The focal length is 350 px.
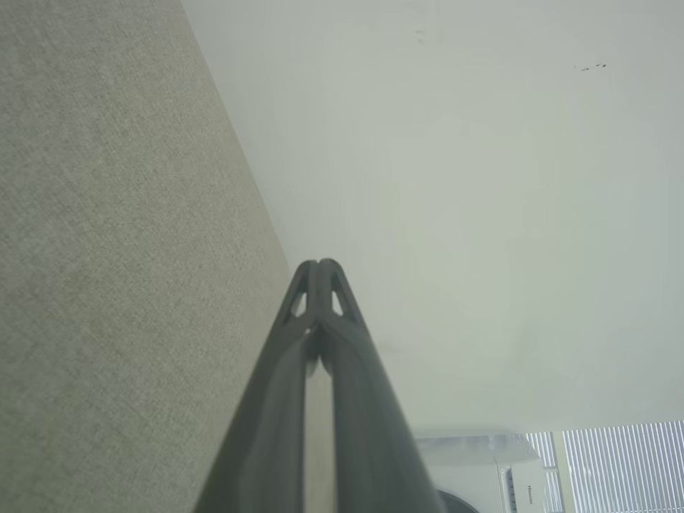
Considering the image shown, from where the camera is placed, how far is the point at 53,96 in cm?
15.9

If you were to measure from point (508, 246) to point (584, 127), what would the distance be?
0.26 metres

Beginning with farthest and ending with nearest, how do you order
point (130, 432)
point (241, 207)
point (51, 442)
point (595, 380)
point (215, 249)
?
1. point (595, 380)
2. point (241, 207)
3. point (215, 249)
4. point (130, 432)
5. point (51, 442)

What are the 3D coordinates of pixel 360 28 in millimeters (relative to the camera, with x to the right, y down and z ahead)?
(27, -340, 504)

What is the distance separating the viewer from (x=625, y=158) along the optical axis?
0.62 meters

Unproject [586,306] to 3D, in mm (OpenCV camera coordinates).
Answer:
(566, 115, 818)

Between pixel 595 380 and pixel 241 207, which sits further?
pixel 595 380

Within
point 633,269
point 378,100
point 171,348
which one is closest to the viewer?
point 171,348

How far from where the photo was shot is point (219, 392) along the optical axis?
0.26m

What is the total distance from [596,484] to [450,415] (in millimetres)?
502

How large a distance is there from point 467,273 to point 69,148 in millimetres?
749

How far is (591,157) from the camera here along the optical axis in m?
0.62

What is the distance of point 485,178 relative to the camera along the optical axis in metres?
0.65

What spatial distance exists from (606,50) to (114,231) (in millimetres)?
694

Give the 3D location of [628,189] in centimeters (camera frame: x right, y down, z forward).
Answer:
(54.4, -12.8, 65.9)

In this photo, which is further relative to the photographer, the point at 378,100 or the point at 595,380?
the point at 595,380

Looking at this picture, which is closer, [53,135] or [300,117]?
[53,135]

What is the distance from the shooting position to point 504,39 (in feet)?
1.68

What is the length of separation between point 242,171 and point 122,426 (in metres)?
0.26

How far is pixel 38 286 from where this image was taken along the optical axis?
0.474 feet

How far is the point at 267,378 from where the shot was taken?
68 millimetres

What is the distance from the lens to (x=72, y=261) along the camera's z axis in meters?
0.16

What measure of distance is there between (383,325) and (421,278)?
17.1cm
